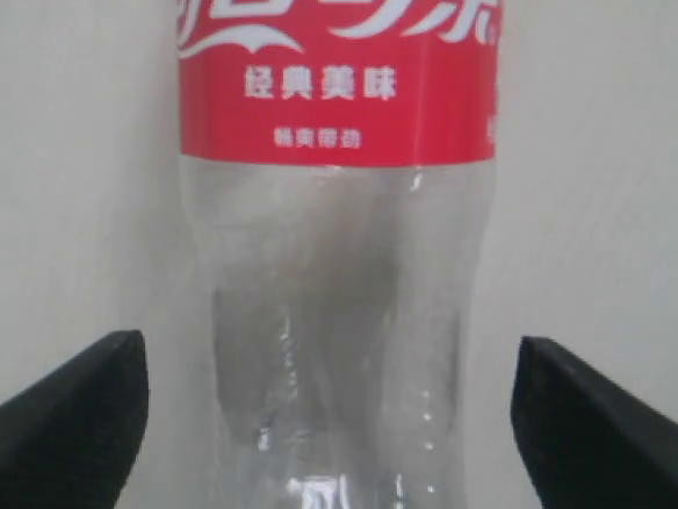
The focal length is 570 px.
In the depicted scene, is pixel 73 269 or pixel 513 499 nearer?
pixel 73 269

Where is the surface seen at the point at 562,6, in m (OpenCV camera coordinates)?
(0.056, -0.062, 0.141)

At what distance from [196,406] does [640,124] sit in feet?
0.461

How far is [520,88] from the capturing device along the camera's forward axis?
145 millimetres

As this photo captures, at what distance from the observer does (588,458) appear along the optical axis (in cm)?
9.3

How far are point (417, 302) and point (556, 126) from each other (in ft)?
0.192

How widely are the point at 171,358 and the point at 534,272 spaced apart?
0.102 metres

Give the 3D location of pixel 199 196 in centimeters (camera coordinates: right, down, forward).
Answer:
(-3.5, -1.4, 14.2)

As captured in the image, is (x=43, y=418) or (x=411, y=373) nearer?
(x=43, y=418)

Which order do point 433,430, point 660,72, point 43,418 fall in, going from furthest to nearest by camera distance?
point 433,430, point 660,72, point 43,418

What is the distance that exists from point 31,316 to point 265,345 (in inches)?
2.46

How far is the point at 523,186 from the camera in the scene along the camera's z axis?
0.496ft

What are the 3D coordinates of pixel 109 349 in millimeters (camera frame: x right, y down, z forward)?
(-41, 17, 105)

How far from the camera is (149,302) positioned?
0.505 ft

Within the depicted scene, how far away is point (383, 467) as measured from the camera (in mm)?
166

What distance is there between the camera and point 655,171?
0.152 metres

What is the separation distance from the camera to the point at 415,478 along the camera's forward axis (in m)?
0.168

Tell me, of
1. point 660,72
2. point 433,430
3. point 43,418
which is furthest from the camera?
point 433,430

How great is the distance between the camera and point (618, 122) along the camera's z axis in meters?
0.148

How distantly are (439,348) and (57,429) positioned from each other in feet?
0.335

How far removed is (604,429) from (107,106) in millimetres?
128

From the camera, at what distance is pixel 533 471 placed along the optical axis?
4.48 inches
